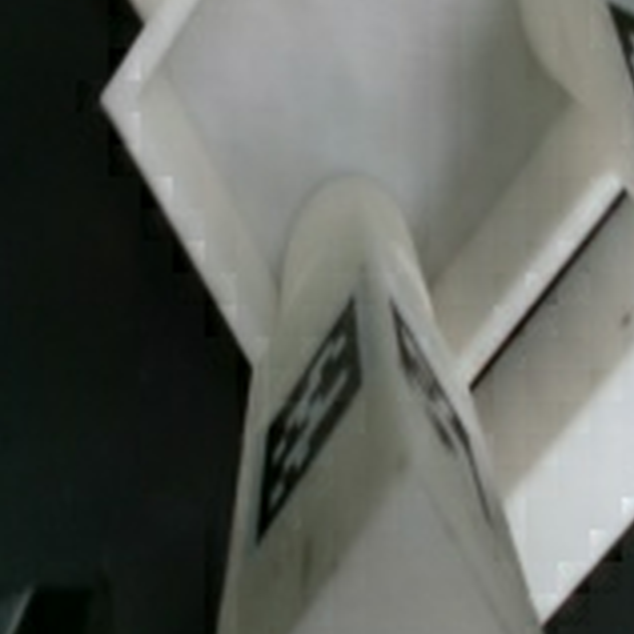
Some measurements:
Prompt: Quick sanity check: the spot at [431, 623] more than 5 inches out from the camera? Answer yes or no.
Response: no

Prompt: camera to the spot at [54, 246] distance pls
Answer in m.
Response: It's roughly 0.152 meters from the lens.

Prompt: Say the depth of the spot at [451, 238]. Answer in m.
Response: The spot at [451, 238] sits about 0.153 meters away.

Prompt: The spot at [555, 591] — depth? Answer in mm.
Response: The depth is 141 millimeters.

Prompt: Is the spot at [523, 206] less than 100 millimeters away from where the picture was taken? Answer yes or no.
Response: no

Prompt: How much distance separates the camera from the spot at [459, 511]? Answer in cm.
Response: Its depth is about 7.6 centimeters.

